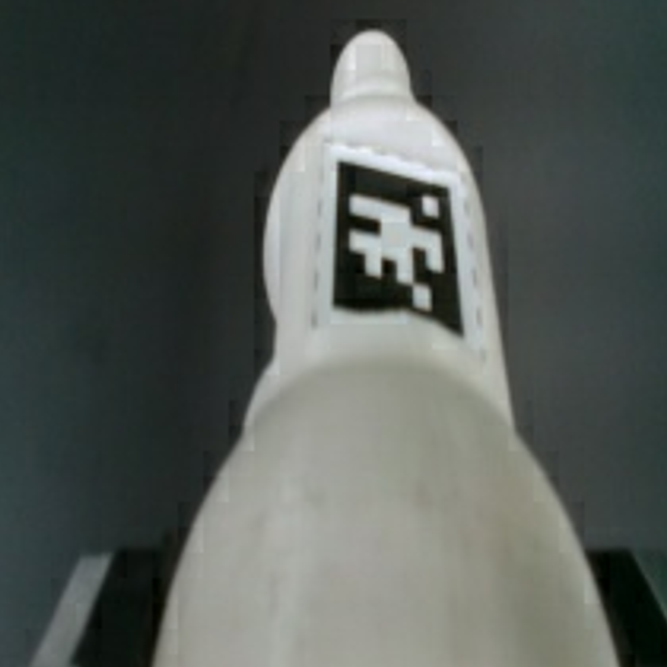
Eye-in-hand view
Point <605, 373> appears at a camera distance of 23 centimetres.
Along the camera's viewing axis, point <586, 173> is 23 centimetres out.
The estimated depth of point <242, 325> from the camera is 20 centimetres.
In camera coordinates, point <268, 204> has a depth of 20 centimetres.
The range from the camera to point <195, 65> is 20 centimetres.
